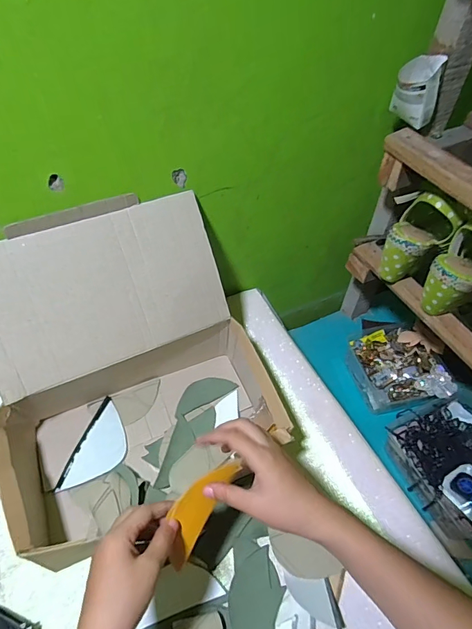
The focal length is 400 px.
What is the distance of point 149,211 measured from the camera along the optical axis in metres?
0.527

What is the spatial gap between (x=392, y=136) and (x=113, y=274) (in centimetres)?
42.3

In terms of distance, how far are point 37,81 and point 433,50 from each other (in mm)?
484

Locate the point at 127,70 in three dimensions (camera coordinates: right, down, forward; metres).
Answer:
(-0.112, -0.253, 0.410)

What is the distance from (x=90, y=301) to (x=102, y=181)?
152 mm

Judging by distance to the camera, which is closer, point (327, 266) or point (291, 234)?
point (291, 234)

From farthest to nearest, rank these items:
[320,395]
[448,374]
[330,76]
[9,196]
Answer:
1. [448,374]
2. [320,395]
3. [330,76]
4. [9,196]

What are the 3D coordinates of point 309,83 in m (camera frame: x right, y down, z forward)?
(0.097, -0.303, 0.520)

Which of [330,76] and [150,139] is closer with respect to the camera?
[150,139]

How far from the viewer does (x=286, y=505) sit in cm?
34.9

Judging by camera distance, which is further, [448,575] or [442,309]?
[442,309]

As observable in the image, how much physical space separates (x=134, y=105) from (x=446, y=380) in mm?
653

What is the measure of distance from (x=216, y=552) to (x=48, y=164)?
50.1cm

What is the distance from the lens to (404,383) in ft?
2.354

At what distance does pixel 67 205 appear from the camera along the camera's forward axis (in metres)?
0.477

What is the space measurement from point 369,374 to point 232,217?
15.34 inches

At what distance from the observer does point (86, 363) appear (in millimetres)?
525

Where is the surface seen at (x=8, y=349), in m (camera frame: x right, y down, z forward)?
(-0.281, 0.043, 0.490)

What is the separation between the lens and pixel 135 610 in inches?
12.14

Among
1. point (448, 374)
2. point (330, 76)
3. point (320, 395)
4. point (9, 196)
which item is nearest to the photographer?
point (9, 196)

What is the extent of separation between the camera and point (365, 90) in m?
0.562

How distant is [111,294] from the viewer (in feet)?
1.730

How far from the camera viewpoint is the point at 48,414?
0.591 meters
